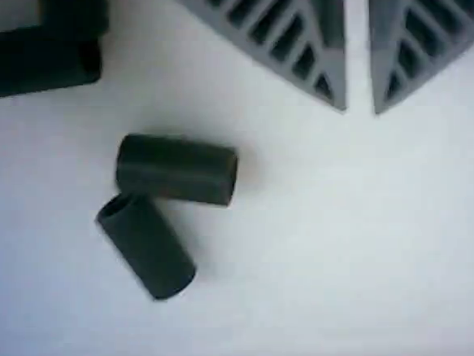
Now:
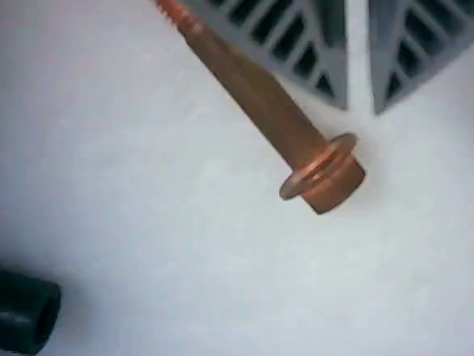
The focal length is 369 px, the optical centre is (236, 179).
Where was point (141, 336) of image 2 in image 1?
out of view
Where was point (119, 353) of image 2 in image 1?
out of view
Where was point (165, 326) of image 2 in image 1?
out of view
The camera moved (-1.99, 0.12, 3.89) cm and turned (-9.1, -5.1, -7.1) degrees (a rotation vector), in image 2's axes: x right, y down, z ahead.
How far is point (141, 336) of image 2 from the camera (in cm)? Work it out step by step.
Match in image 1: out of view, so can't triangulate
Depth by eye ≈ 18.6 cm
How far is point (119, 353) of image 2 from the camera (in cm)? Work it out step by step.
Match in image 1: out of view, so can't triangulate
Depth by eye ≈ 18.4 cm
